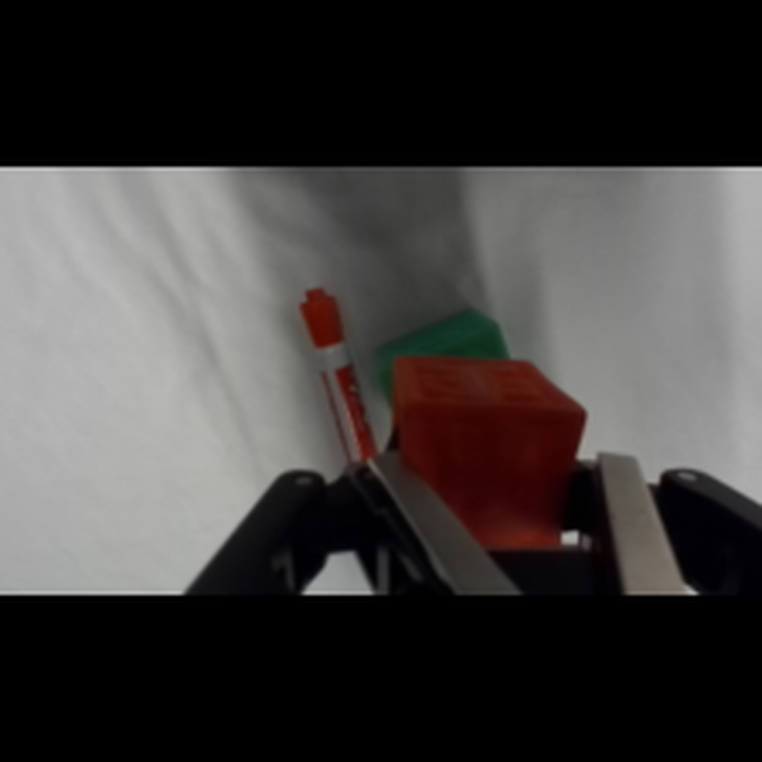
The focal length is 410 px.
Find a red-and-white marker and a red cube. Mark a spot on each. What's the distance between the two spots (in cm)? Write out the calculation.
Red-and-white marker: pixel (321, 314), depth ≈ 20.3 cm
Red cube: pixel (498, 443), depth ≈ 11.3 cm
Offset across the image ≈ 8.0 cm
Depth offset = 20.3 - 11.3 = 9.0 cm
Distance = √(offset across the image² + depth offset²) = √(8.0² + 9.0²) = 12.0 cm
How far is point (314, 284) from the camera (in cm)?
21.0
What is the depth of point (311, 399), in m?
0.227
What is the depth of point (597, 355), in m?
0.219
